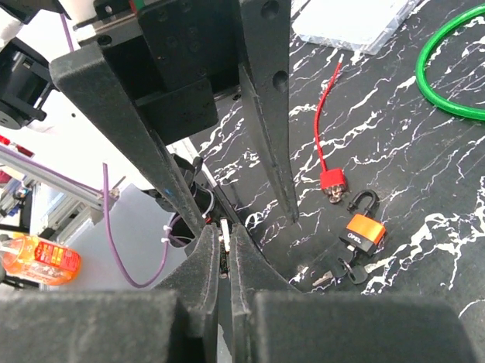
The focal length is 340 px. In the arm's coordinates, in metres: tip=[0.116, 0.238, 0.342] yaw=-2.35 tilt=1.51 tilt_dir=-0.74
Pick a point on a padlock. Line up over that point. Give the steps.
Padlock: pixel (363, 234)
Where the gripper would land: (397, 345)
Offset right in the picture: about 0.001 m
Offset up in the picture: about 0.128 m
Picture right, in the arm's axes = (cos(yaw), sin(yaw)) = (cos(-2.35), sin(-2.35)) = (-0.703, -0.711)
Picture up, in the arm's axes = (-sin(yaw), cos(yaw)) = (0.711, -0.703)
Move = offset right * picture right + offset up * picture up = 0.001 * (-0.703, -0.711) + 0.128 * (0.711, -0.703) = (0.090, -0.091) m
New position = tip + move = (0.116, 0.238) + (0.090, -0.091) = (0.206, 0.147) m
Length of the move = sqrt(0.090^2 + (-0.091)^2) = 0.128 m
Lined up before moving (within 0.02 m)? 0.128 >= 0.02, so no
